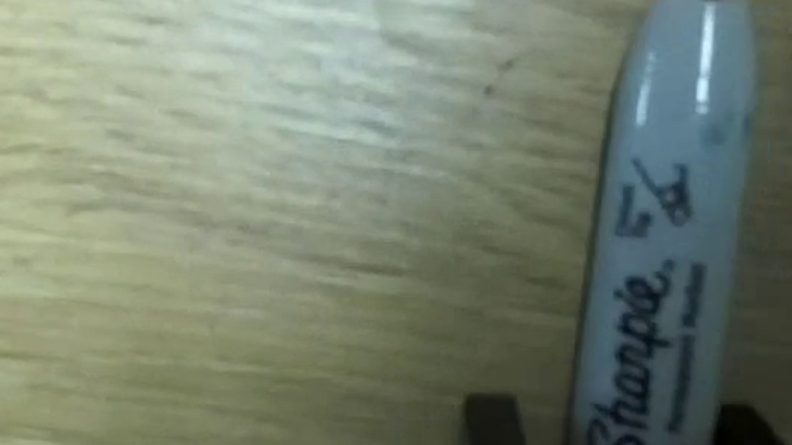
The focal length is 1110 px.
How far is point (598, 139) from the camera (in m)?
0.170
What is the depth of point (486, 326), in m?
0.176
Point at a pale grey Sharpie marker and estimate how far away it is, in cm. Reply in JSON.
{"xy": [661, 279], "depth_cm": 15.3}
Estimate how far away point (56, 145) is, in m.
0.169
